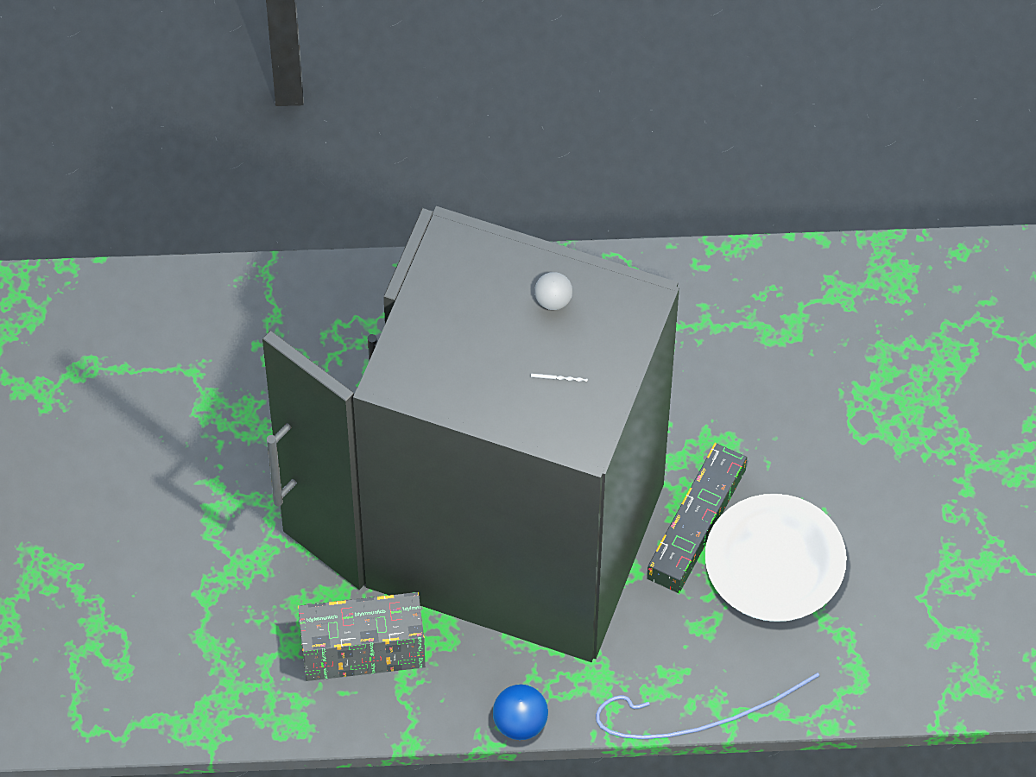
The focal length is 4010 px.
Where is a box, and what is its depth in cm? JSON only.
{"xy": [362, 636], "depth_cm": 478.9}
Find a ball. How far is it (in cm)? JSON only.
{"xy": [520, 711], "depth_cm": 476.9}
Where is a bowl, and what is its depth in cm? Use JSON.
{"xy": [775, 557], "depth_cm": 493.4}
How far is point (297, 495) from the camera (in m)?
4.819
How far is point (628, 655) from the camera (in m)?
4.875
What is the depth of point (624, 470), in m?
4.583
